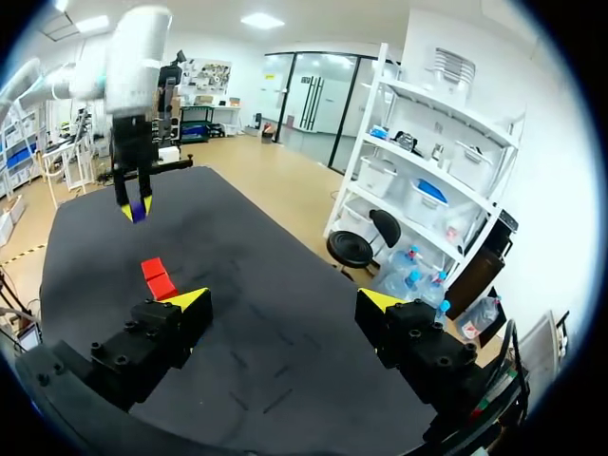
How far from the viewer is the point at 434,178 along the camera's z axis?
134.4 cm

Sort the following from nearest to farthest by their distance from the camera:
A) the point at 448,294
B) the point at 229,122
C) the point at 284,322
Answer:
the point at 284,322 < the point at 448,294 < the point at 229,122

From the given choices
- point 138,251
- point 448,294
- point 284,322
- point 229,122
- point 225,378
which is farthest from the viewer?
point 229,122

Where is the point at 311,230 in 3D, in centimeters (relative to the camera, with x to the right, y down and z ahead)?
(19.0, 8.7, 188.9)

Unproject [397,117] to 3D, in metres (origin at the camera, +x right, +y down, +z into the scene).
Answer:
(0.957, -0.934, 1.443)

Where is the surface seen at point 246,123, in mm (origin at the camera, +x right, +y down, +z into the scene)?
(-1107, -2430, 4521)

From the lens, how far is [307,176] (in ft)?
9.758

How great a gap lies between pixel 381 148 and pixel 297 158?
217.6 centimetres

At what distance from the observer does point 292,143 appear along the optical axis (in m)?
3.939

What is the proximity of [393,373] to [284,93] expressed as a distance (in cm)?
450.0

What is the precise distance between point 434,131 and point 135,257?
196.8cm

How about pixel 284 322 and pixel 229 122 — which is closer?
pixel 284 322

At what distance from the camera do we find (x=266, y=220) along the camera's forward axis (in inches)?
22.15

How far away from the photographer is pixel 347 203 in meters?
1.654

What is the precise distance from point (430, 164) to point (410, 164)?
45.8 centimetres

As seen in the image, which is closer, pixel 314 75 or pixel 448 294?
pixel 448 294

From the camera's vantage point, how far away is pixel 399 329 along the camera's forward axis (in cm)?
6.3

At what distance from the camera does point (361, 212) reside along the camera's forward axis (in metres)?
1.597

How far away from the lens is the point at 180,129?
3165 millimetres

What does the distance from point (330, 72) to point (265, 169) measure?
216.7cm

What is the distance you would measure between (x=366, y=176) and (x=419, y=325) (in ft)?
4.825

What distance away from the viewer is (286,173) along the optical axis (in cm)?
287.1

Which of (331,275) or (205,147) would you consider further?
(205,147)
